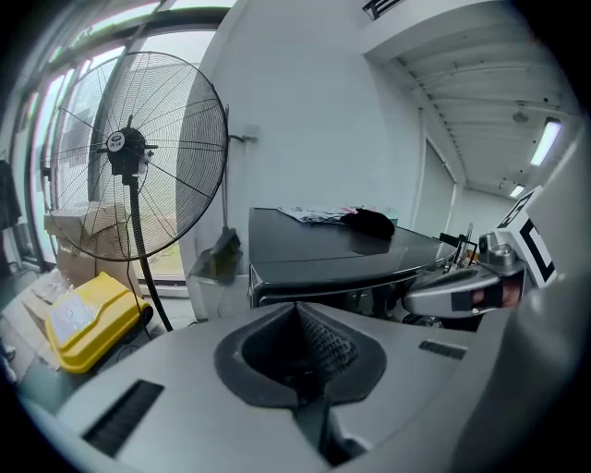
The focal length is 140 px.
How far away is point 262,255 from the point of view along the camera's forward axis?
0.15m

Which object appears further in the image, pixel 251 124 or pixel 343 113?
pixel 343 113

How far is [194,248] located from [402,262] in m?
0.89

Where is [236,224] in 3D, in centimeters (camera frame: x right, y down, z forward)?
(-32.7, -5.3, 77.3)

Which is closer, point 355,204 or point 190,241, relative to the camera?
point 190,241

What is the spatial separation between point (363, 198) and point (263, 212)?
100.0 cm

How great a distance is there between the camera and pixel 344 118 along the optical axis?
0.84 m

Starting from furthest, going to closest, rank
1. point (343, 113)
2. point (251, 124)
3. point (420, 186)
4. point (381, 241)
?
point (420, 186) > point (343, 113) > point (251, 124) > point (381, 241)

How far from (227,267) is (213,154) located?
573 millimetres

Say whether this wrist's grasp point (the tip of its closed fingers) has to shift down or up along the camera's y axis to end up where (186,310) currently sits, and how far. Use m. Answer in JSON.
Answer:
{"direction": "down", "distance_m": 0.541}

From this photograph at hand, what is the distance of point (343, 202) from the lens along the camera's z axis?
1039 mm

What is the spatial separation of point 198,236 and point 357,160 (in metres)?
1.24

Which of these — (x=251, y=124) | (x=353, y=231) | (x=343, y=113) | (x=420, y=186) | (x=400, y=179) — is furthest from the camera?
(x=420, y=186)

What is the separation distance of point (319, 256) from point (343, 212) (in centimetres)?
30.9

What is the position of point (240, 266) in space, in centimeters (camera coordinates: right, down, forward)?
(-27.9, 17.6, 69.9)

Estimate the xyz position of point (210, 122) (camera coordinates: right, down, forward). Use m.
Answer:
(-0.433, -0.576, 0.547)

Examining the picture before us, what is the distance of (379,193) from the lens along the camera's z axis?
47.02 inches

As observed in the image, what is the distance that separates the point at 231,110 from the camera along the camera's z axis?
577mm

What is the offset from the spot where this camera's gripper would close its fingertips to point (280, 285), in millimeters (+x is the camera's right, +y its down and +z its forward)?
(-19, -10, 4)

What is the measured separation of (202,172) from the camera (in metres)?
0.60

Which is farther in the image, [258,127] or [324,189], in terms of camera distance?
[324,189]

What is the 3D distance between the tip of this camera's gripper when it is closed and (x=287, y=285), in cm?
1.7

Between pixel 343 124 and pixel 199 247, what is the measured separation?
1.28 m

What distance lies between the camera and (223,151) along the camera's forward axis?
602 millimetres

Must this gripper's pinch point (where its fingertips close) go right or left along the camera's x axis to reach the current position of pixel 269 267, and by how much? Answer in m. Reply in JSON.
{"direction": "left", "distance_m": 0.031}

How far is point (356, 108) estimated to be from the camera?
843mm

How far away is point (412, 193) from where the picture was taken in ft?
4.90
